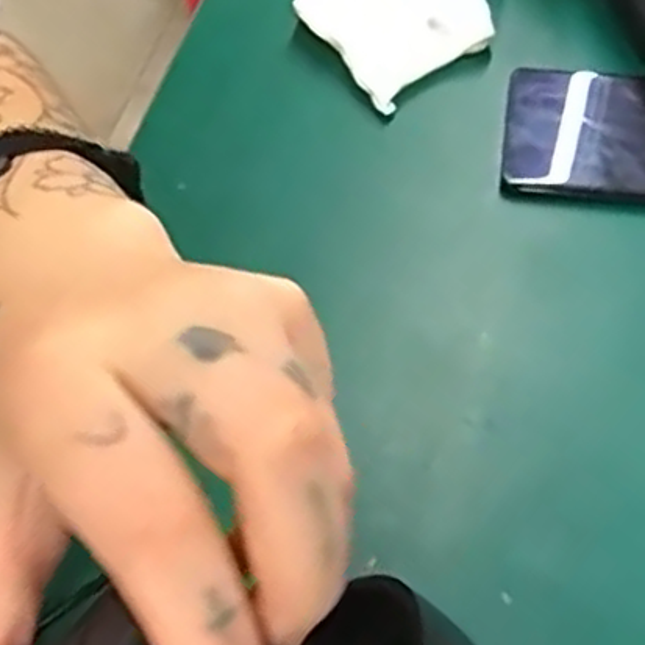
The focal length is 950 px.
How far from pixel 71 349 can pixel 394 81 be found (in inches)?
12.17

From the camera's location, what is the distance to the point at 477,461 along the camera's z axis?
0.40 meters

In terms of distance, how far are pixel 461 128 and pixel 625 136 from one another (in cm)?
7.8

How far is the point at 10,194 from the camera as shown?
0.945 ft

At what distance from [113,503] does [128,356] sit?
2.9 cm

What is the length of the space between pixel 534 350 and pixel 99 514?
0.900 ft

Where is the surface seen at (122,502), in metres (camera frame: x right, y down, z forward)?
(-0.034, 0.030, 0.167)

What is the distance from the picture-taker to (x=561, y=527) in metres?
0.38

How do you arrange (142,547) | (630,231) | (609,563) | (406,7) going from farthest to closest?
(406,7) > (630,231) > (609,563) > (142,547)

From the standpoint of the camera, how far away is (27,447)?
0.18m

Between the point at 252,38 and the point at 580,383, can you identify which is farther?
the point at 252,38

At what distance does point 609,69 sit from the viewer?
1.490ft

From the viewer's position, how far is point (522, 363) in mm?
408

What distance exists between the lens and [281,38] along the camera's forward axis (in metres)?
0.50

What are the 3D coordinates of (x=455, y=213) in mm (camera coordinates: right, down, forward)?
(63, -52, 442)

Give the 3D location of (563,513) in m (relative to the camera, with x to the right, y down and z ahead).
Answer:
(0.097, 0.077, 0.381)

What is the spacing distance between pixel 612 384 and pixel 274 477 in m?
0.27

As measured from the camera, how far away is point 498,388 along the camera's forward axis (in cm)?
40.6

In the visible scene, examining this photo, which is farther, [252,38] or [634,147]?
[252,38]

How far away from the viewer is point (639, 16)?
44.4 centimetres

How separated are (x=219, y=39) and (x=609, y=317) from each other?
263 mm

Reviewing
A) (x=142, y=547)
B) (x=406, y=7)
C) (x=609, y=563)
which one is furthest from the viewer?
(x=406, y=7)

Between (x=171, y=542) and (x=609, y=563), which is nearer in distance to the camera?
(x=171, y=542)
